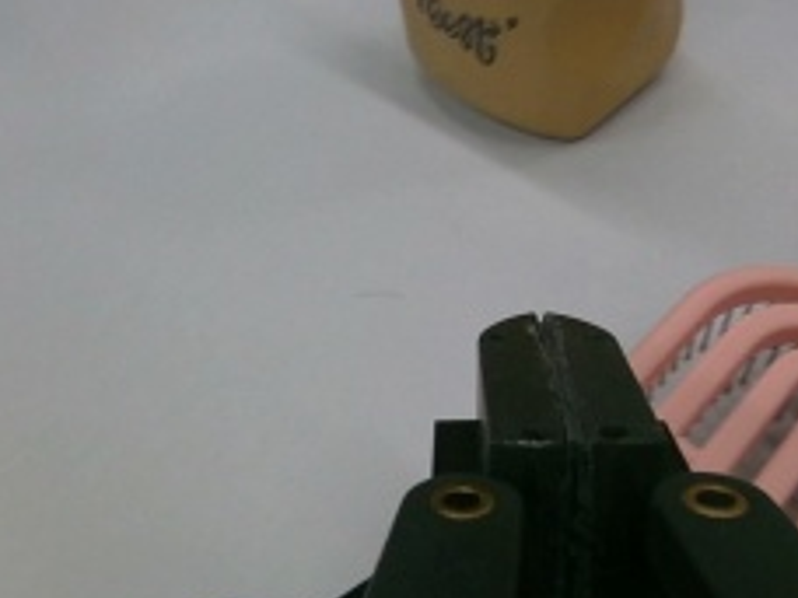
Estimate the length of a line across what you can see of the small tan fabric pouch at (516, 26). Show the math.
Physical span: about 7.7 cm
Opposite edges: (407, 26), (677, 26)
Apparent span = 677 - 407 = 270 px
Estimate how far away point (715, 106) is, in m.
0.228
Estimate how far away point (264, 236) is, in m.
0.214
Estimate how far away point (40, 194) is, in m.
0.234
